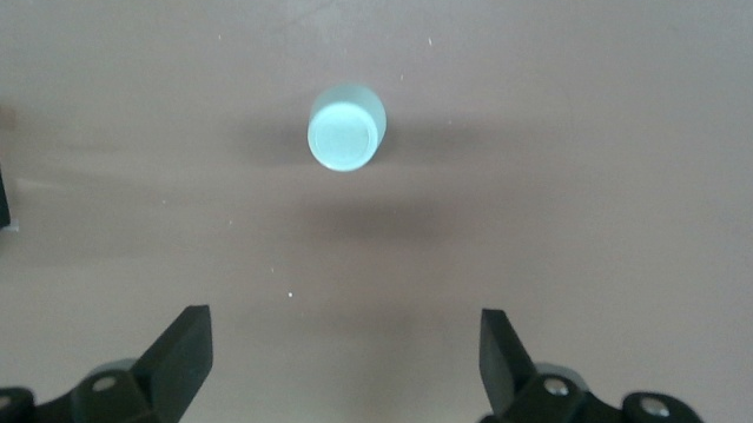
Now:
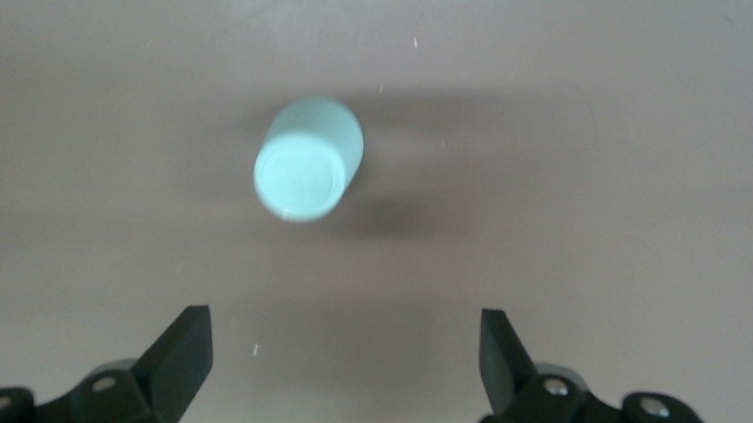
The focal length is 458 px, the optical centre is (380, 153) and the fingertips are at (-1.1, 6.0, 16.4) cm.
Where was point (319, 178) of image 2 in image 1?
[358, 137]
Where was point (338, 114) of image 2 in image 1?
[370, 95]
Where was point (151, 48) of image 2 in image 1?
[221, 41]
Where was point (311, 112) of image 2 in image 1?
[349, 93]
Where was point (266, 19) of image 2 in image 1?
[314, 19]
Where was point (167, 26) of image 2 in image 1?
[235, 23]
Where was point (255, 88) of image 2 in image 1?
[301, 75]
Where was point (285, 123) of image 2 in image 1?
[330, 98]
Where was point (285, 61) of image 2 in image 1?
[327, 54]
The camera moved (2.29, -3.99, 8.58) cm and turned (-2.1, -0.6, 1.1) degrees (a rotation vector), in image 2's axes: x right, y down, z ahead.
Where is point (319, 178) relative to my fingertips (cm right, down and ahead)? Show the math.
Same point in image 1: (358, 137)
Lens distortion: small
Without the rotation = (358, 137) rotated by (2.1, 0.6, -1.1) degrees = (362, 121)
Parallax in y = 121 - 178 = -57 px
Pixels from centre = 121 - 153 = -32 px
Depth = (focal length * move down - pixels from centre * move ahead) / parallax = (458 * (-3.99) - (-32) * 8.58) / (-57) = (-1827.42 - (-274.56)) / (-57) = -1552.86 / (-57) = 27.2 cm
Right of the camera = (x - centre x) * depth / focal length = (319 - 380) * 27.2 / 458 = -3.6 cm
Down from the camera = (y - centre y) * depth / focal length = (178 - 153) * 27.2 / 458 = 1.5 cm
From the fingertips = (right, down, depth) - fingertips = (-3.6, 1.5, 27.2) - (-1.1, 6.0, 16.4) = (-2.5, -4.5, 10.8) cm
Between the fingers? no
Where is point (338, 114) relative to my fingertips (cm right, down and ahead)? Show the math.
Same point in image 1: (370, 95)
Lens distortion: small
Without the rotation = (370, 95) rotated by (2.1, 0.6, -1.1) degrees = (373, 78)
Parallax in y = 78 - 114 = -36 px
Pixels from centre = 78 - 153 = -75 px
Depth = (focal length * move down - pixels from centre * move ahead) / parallax = (458 * (-3.99) - (-75) * 8.58) / (-36) = (-1827.42 - (-643.5)) / (-36) = -1183.92 / (-36) = 32.9 cm
Right of the camera = (x - centre x) * depth / focal length = (338 - 380) * 32.9 / 458 = -3.0 cm
Down from the camera = (y - centre y) * depth / focal length = (114 - 153) * 32.9 / 458 = -2.8 cm
From the fingertips = (right, down, depth) - fingertips = (-3.0, -2.8, 32.9) - (-1.1, 6.0, 16.4) = (-1.9, -8.8, 16.5) cm
Between the fingers? no
